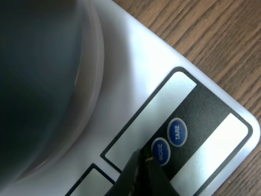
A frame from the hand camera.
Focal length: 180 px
Query: Estimate the camera's range to the MODE button seen at 160,150. Use centimetres. Digits only.
Result: 9.7
Query: camera to the point at 203,183 distance pls
Use centimetres. Digits only.
Result: 9.4
Query: Tell me the distance between the point at 120,50 and the point at 144,19. Use centimetres. Digits only.
Result: 3.9
Query: Could you estimate how far the point at 115,174 is from the camera? Use centimetres. Digits only.
Result: 10.1
